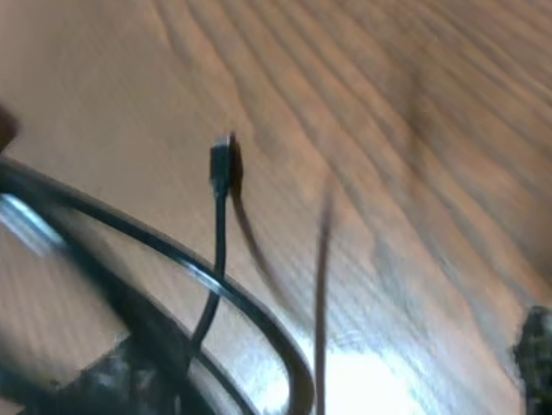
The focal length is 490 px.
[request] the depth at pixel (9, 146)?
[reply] 345 mm
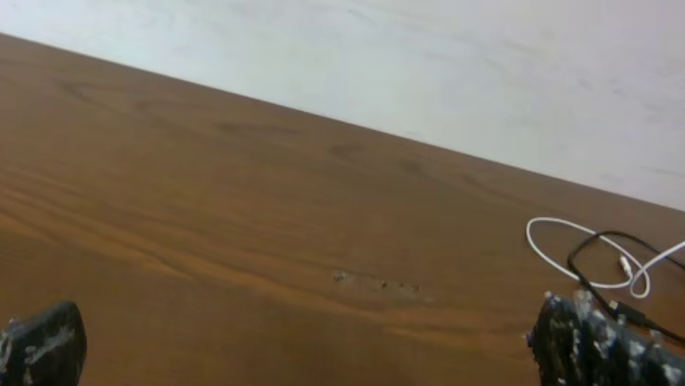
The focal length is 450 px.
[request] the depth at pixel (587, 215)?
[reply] 575 mm
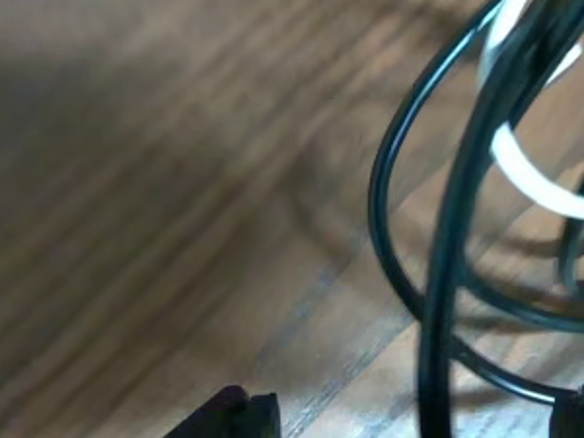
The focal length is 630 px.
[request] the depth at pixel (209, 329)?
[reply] 154 mm
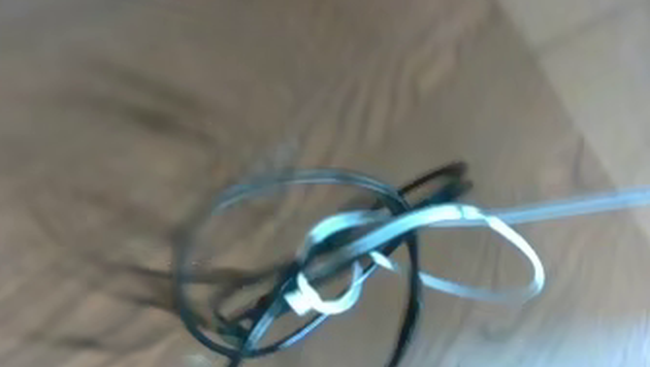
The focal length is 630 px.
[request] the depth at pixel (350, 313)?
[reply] 464 mm
